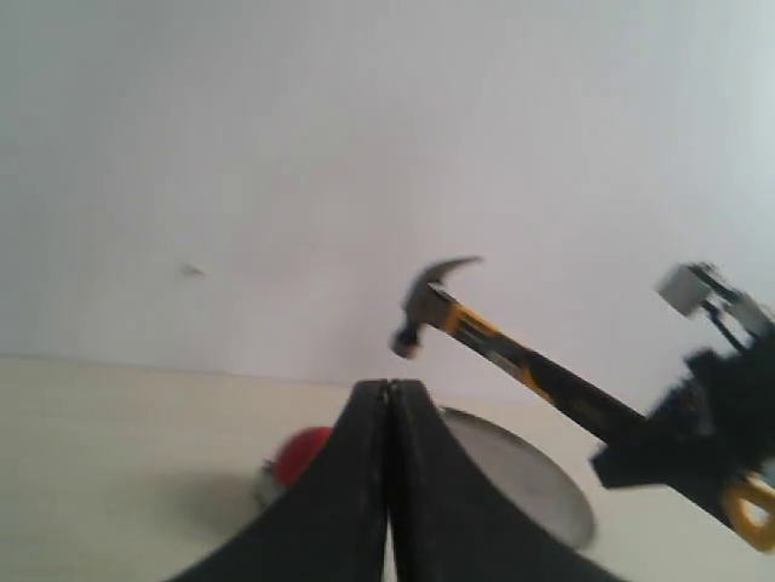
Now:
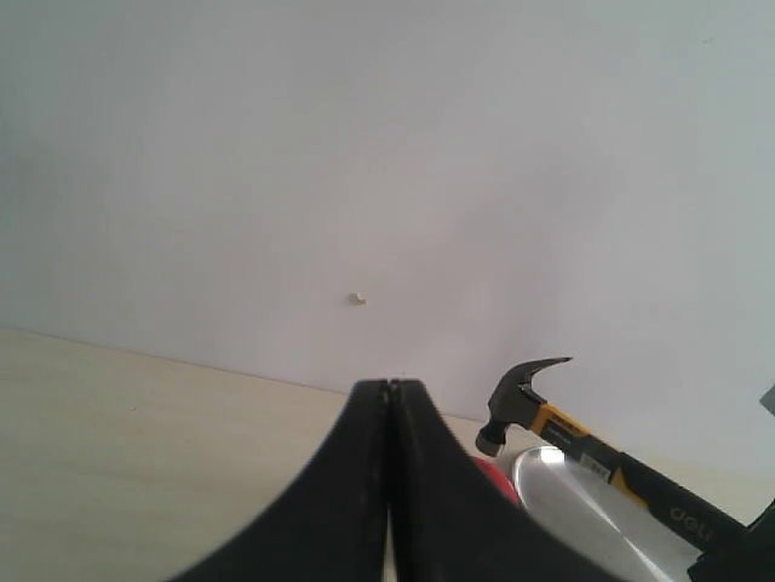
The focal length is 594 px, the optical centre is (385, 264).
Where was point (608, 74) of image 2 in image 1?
[434, 25]
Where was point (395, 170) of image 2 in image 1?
[219, 123]
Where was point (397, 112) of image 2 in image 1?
[216, 58]
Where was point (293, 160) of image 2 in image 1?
[97, 111]
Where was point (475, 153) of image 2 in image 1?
[305, 105]
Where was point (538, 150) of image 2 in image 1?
[370, 103]
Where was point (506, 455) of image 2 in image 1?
hidden
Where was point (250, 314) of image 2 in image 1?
[60, 287]
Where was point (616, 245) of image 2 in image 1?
[449, 197]
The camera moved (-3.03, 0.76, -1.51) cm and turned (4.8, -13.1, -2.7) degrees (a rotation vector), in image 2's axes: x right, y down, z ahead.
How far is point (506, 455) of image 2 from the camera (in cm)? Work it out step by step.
Same point in image 1: hidden, so can't triangulate
Estimated depth ≈ 71.8 cm
